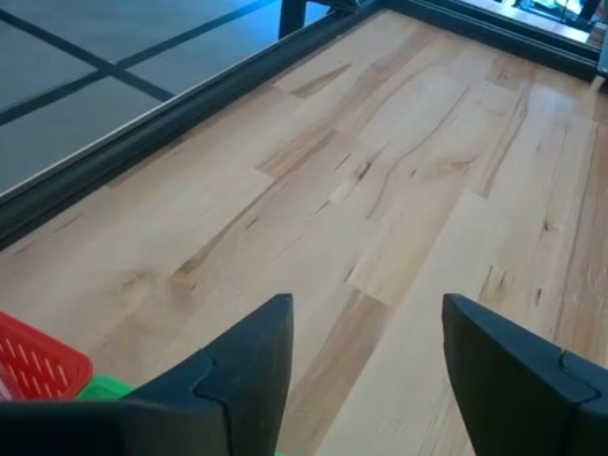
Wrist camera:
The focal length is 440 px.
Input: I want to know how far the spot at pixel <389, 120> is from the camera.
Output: The spot at pixel <389, 120> sits about 43.0 cm away.
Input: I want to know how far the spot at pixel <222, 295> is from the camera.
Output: The spot at pixel <222, 295> sits about 27.6 cm away.
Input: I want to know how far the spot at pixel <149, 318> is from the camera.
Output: The spot at pixel <149, 318> sits about 26.1 cm away.
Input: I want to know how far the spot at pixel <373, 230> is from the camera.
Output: The spot at pixel <373, 230> sits about 32.6 cm away.
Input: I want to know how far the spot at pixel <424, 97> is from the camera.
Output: The spot at pixel <424, 97> sits about 46.9 cm away.
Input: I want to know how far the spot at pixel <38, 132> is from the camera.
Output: The spot at pixel <38, 132> sits about 170.2 cm away.
